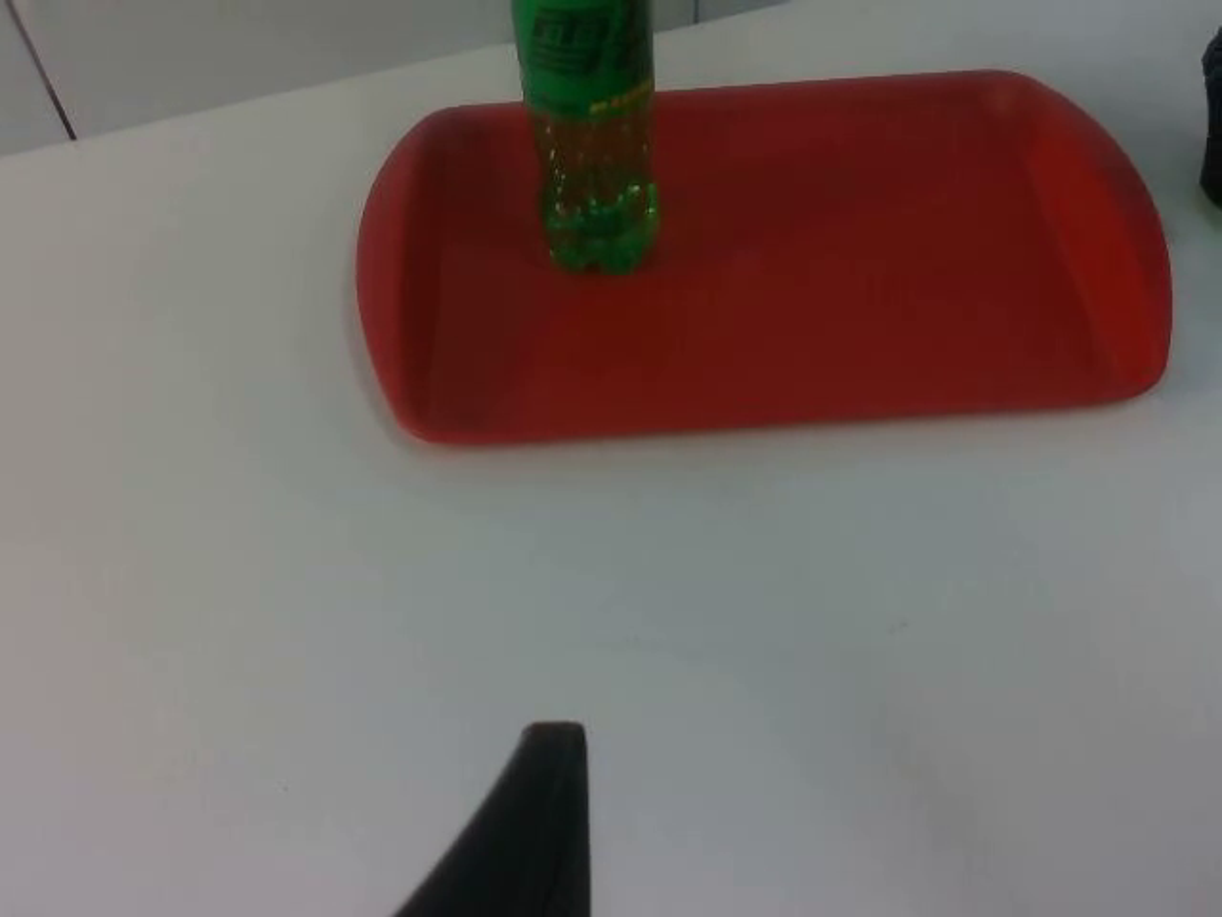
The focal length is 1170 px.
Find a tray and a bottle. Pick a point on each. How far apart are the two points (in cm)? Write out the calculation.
Tray: at (892, 247), depth ≈ 59.2 cm
Bottle: at (583, 48), depth ≈ 49.1 cm
Offset in the image plane ≈ 16.5 cm
Depth offset = 59.2 − 49.1 = 10.1 cm
Distance = √(offset in the image plane² + depth offset²) = √(16.5² + 10.1²) = 19.3 cm
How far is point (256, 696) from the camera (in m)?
0.447
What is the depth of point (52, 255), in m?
0.622
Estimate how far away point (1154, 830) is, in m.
0.401
